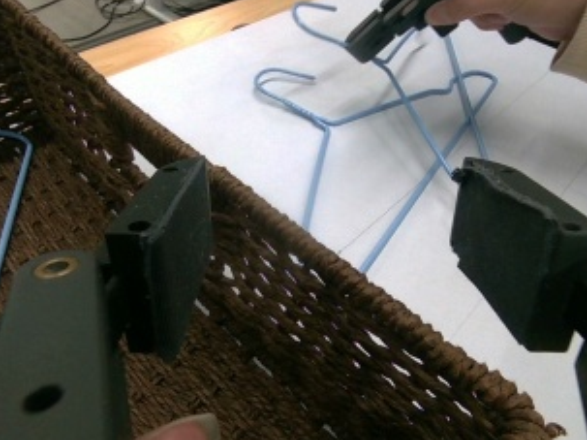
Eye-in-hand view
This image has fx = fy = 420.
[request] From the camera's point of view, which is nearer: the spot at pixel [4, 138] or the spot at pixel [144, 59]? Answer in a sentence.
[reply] In the depth comparison of the spot at pixel [4, 138] and the spot at pixel [144, 59], the closer one is the spot at pixel [4, 138].
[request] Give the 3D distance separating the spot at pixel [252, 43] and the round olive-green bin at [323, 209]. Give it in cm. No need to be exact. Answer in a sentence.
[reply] I don't see the round olive-green bin anywhere in the frame.
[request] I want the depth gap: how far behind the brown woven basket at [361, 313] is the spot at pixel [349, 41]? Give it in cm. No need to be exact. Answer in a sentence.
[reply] The front-to-back separation from the brown woven basket at [361, 313] back to the spot at pixel [349, 41] is 23 cm.
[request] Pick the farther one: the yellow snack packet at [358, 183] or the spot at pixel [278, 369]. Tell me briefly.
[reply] There isn't a yellow snack packet in this view.
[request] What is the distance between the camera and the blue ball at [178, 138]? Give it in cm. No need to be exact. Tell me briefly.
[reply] The camera can't see the blue ball from here.
